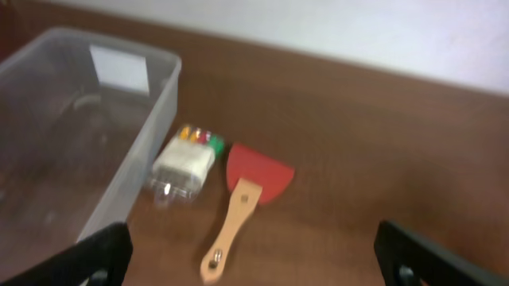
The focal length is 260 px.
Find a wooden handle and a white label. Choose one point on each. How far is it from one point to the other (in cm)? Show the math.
Wooden handle: pixel (244, 198), depth ≈ 33.8 cm
White label: pixel (121, 67), depth ≈ 37.9 cm
Gap in the image plane ≈ 26.1 cm
Depth gap = 37.9 − 33.8 = 4.1 cm
Total distance = √(gap in the image plane² + depth gap²) = √(26.1² + 4.1²) = 26.4 cm
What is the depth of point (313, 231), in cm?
34.0
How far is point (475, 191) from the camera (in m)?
0.432
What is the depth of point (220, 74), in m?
0.502
